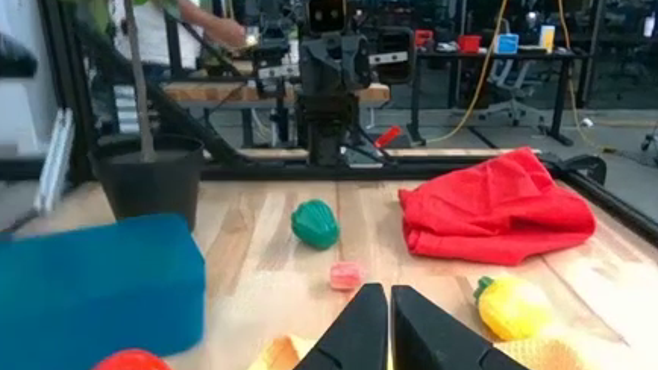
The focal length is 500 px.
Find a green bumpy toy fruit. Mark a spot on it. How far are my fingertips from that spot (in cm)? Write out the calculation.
Where the fingertips would meet: pixel (398, 306), depth ≈ 10.9 cm
Green bumpy toy fruit: pixel (313, 217), depth ≈ 52.3 cm
Forward = object depth − fingertip depth = 52.3 − 10.9 = 41.4 cm
Right of the fingertips ≈ -5.0 cm
Down from the fingertips ≈ -2.3 cm
Straight-line distance = √(forward² + right² + down²) = √(41.4² + (-5.0)² + (-2.3)²) = 41.8 cm
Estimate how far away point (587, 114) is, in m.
4.98
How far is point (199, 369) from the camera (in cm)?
35.2
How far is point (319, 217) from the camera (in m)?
0.52
